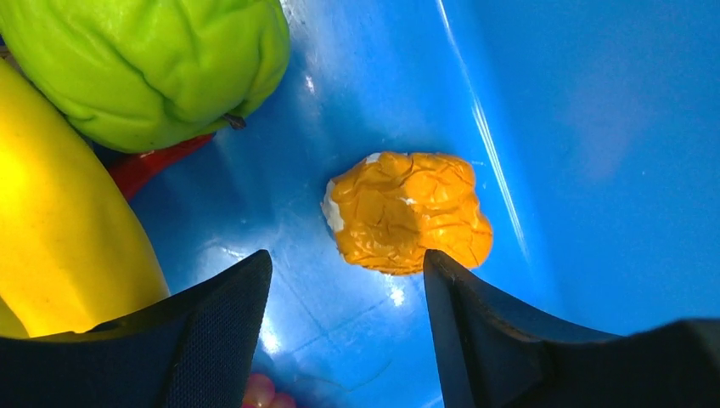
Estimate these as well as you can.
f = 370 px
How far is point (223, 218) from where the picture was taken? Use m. 0.157 meters
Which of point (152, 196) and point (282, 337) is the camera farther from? point (282, 337)
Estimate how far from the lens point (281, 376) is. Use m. 0.193 meters
